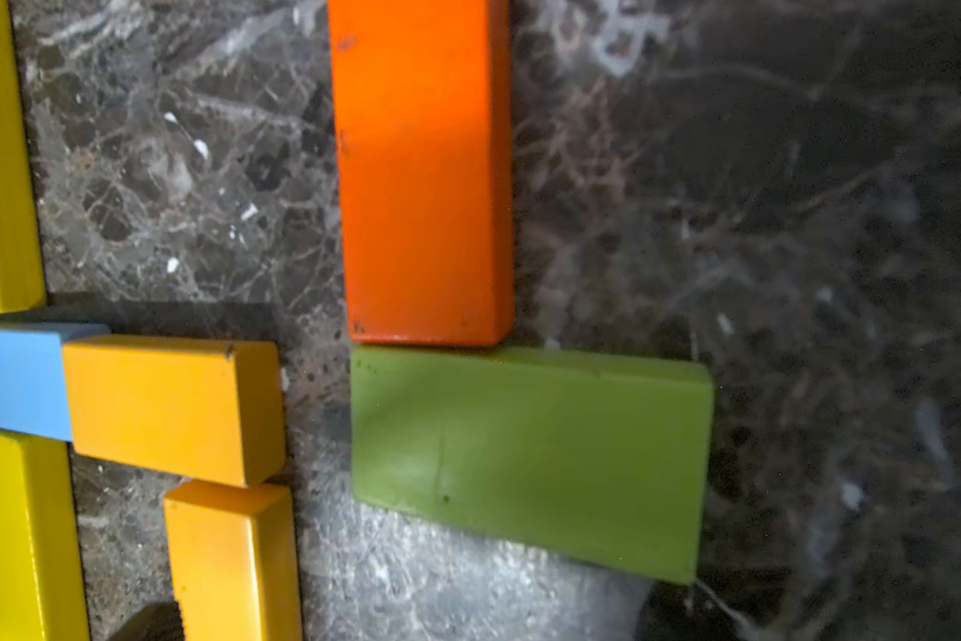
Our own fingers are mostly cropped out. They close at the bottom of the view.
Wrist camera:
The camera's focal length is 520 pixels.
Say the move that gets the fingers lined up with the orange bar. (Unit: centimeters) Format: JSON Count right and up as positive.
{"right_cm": 0.2, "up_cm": 8.2}
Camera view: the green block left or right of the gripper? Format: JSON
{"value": "right"}
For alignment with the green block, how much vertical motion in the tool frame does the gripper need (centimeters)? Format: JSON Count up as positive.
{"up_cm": 2.9}
